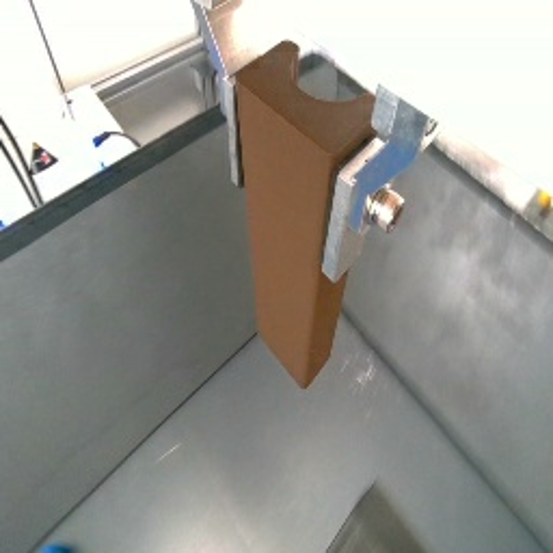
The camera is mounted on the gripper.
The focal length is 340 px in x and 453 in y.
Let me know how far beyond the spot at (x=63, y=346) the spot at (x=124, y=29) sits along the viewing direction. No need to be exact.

by 40 cm

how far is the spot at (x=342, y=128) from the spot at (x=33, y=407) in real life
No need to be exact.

Somewhere around 38 cm.

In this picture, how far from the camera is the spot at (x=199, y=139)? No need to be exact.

About 41 cm.

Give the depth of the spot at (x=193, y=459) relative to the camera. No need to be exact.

Roughly 41 cm from the viewpoint.

